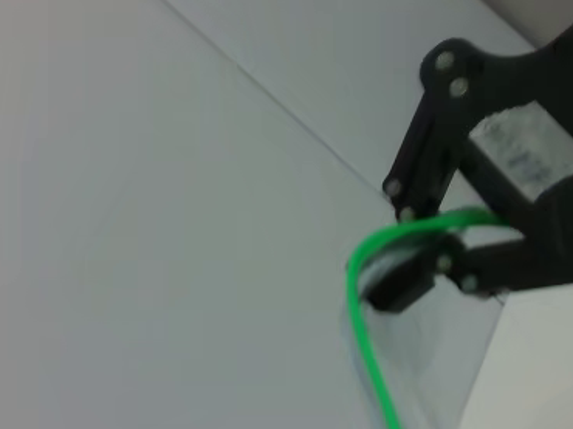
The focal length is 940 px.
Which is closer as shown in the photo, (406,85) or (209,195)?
(209,195)

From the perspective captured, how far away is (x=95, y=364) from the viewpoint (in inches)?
22.32

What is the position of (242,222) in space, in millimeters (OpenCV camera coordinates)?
(-32, 6, 689)

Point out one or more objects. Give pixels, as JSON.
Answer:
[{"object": "zipper", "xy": [384, 404]}]

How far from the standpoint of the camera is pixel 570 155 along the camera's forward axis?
288 mm

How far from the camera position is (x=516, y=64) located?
0.976 feet

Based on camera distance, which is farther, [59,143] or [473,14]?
[473,14]

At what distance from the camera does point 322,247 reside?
723mm

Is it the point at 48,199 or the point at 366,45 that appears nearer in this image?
the point at 48,199

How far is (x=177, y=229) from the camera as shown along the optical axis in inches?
25.70

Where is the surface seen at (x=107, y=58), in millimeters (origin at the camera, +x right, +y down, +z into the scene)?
(-132, -116, 694)

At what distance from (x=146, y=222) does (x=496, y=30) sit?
0.527m

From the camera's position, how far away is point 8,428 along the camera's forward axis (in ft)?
1.699

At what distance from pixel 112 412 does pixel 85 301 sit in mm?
73

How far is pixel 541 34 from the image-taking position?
3.378 ft

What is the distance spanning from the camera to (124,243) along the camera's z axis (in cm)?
62.2

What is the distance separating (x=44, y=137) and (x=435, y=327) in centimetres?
34.4

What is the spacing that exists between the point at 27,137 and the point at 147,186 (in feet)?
0.293
